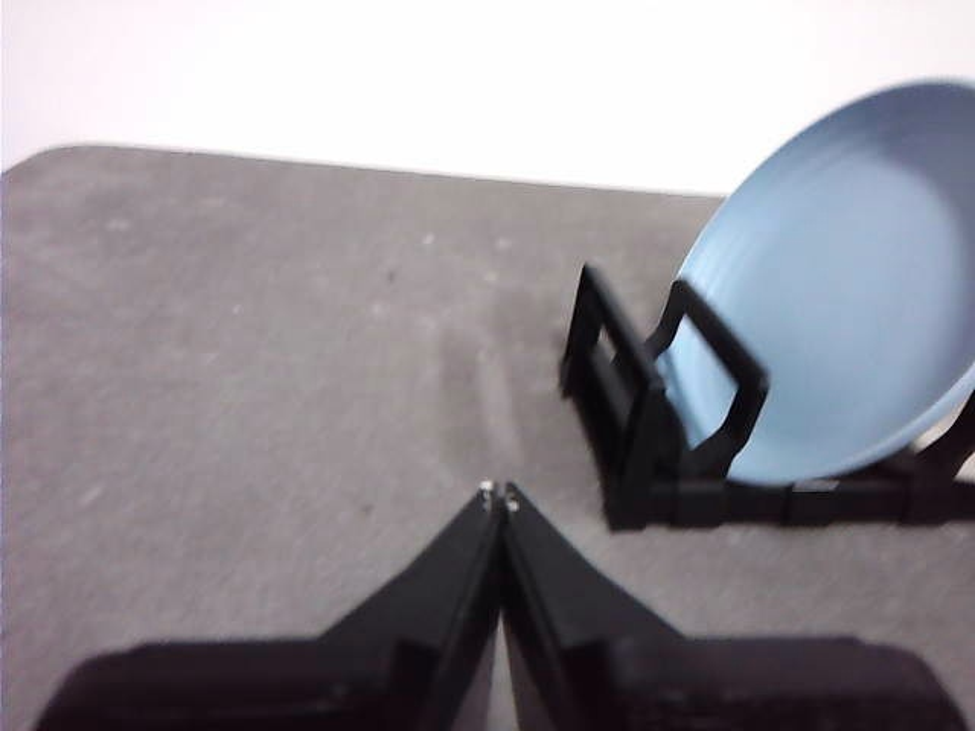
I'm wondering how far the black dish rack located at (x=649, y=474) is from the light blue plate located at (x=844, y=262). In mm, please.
150 millimetres

